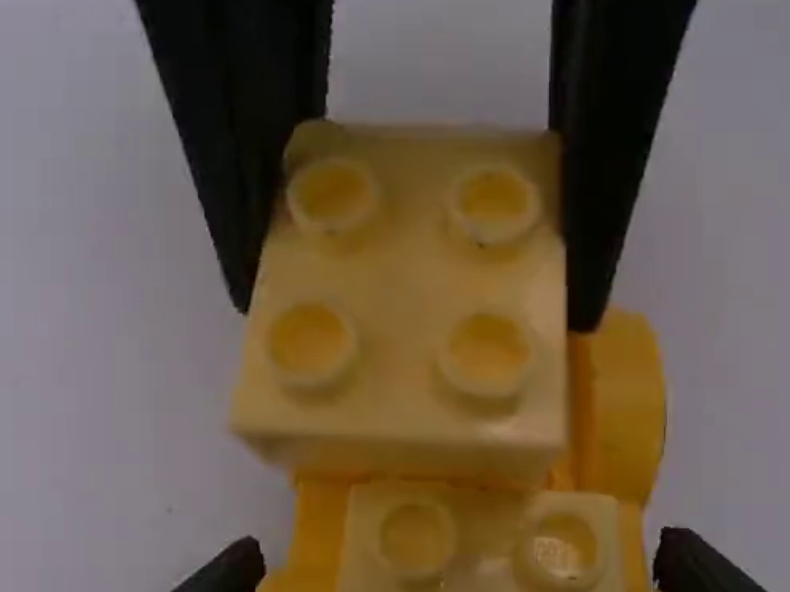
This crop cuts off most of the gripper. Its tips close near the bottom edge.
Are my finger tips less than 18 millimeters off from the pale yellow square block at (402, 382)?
no
